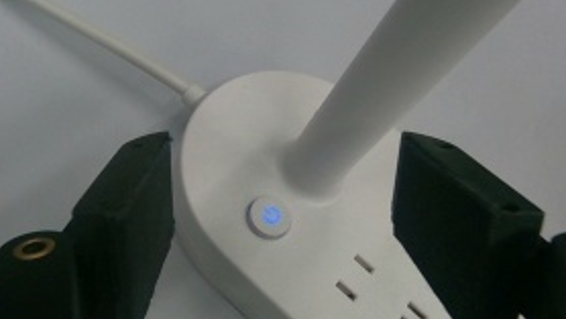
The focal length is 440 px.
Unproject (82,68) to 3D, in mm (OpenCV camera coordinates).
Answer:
(-93, -43, 196)

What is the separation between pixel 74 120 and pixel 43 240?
0.131 metres

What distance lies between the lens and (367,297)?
0.158 meters

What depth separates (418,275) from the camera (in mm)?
169

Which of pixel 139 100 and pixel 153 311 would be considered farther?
pixel 139 100

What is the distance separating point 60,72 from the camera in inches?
7.52

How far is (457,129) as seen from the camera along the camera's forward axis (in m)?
0.265

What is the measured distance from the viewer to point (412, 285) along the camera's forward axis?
167 mm

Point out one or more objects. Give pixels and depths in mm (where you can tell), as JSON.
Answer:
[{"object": "white cord", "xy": [47, 9]}, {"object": "round power button", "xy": [269, 218], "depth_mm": 157}]

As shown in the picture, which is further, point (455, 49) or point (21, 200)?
point (21, 200)

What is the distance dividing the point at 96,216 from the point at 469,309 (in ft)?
0.213

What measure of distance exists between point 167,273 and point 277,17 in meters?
0.164

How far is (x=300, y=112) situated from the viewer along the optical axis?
0.186 m

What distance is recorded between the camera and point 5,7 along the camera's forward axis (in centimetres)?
19.7

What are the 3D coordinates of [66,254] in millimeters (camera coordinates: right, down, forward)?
(-32, 14, 64)

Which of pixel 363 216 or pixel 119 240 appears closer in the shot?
pixel 119 240

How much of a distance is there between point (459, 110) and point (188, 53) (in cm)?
16.4

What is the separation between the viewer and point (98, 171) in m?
0.176
